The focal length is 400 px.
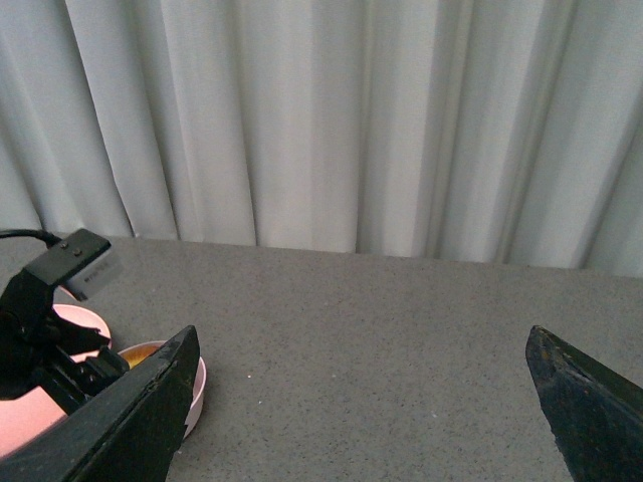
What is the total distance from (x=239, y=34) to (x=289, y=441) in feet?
1.65

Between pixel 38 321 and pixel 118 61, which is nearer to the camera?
pixel 38 321

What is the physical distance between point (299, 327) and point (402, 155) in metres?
0.29

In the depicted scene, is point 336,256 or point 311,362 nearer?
point 311,362

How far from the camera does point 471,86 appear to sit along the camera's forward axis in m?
0.57

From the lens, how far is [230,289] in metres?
0.59

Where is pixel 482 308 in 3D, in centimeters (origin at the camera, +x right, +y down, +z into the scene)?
(22.2, 8.7, 55.1)

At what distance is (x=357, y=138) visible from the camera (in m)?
0.59

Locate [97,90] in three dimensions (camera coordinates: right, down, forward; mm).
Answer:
(-316, -219, 559)

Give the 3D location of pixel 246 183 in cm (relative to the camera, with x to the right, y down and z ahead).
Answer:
(-12.0, -10.0, 63.8)

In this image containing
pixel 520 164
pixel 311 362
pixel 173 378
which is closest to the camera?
pixel 173 378

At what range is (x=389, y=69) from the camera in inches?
21.50

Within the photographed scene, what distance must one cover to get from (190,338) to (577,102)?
0.64 m

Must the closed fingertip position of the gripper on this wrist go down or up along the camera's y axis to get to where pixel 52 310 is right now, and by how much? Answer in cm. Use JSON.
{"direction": "down", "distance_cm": 2.5}

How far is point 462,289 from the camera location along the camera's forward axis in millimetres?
588

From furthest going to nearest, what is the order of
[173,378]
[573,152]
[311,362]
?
[573,152]
[311,362]
[173,378]

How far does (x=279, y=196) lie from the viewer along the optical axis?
2.127ft

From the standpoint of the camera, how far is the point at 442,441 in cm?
38.6

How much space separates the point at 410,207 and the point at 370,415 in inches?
13.32

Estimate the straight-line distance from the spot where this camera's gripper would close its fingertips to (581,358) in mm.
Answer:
50

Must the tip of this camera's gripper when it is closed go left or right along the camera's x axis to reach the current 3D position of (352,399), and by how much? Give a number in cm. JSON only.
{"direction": "right", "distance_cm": 2.4}

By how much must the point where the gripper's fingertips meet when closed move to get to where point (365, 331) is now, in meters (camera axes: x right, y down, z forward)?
(0.047, 0.088, 0.413)

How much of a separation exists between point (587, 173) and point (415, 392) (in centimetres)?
41.3

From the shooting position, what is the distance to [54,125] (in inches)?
23.88

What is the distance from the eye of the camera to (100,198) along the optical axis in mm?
681

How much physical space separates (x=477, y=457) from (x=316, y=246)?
0.40 meters

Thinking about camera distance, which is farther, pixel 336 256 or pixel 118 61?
pixel 336 256
